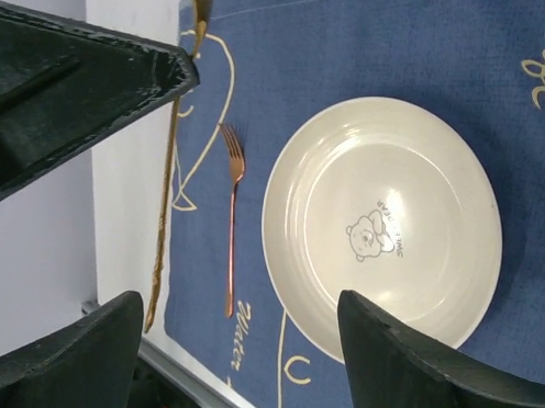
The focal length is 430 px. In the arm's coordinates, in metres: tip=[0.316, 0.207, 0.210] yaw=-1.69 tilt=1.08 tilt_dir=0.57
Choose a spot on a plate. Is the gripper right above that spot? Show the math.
Plate: at (380, 204)
Spot straight below the gripper: (466, 250)
Gap right in the picture ≈ -0.067 m
Gap up in the picture ≈ 0.027 m
Picture right, in the arm's axes = (cos(yaw), sin(yaw)) = (cos(-1.69), sin(-1.69)) = (-0.119, -0.993)
Picture up, in the arm's axes = (-sin(yaw), cos(yaw)) = (0.993, -0.119)
Move = gap right × picture right + gap up × picture up = -0.067 × (-0.119, -0.993) + 0.027 × (0.993, -0.119) = (0.035, 0.063) m
Goal = tip + move = (0.316, 0.207) + (0.035, 0.063) = (0.351, 0.270) m
Length of the move = √(0.035² + 0.063²) = 0.072 m
Lined up (within 0.02 m)? 0.072 ≥ 0.02, so no
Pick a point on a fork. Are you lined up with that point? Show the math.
Fork: at (236, 160)
Spot straight below the gripper: (466, 250)
Gap right in the picture ≈ -0.237 m
Gap up in the picture ≈ 0.066 m
Picture right, in the arm's axes = (cos(yaw), sin(yaw)) = (cos(-1.69), sin(-1.69)) = (-0.119, -0.993)
Picture up, in the arm's axes = (-sin(yaw), cos(yaw)) = (0.993, -0.119)
Move = gap right × picture right + gap up × picture up = -0.237 × (-0.119, -0.993) + 0.066 × (0.993, -0.119) = (0.094, 0.227) m
Goal = tip + move = (0.316, 0.207) + (0.094, 0.227) = (0.410, 0.434) m
Length of the move = √(0.094² + 0.227²) = 0.246 m
Lined up (within 0.02 m)? 0.246 ≥ 0.02, so no
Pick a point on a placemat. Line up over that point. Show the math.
Placemat: at (496, 53)
Spot straight below the gripper: (466, 250)
Gap right in the picture ≈ 0.010 m
Gap up in the picture ≈ 0.118 m
Picture right, in the arm's axes = (cos(yaw), sin(yaw)) = (cos(-1.69), sin(-1.69)) = (-0.119, -0.993)
Picture up, in the arm's axes = (-sin(yaw), cos(yaw)) = (0.993, -0.119)
Move = gap right × picture right + gap up × picture up = 0.010 × (-0.119, -0.993) + 0.118 × (0.993, -0.119) = (0.116, -0.024) m
Goal = tip + move = (0.316, 0.207) + (0.116, -0.024) = (0.432, 0.183) m
Length of the move = √(0.116² + (-0.024)²) = 0.118 m
Lined up before the move (within 0.02 m)? 0.118 ≥ 0.02, so no
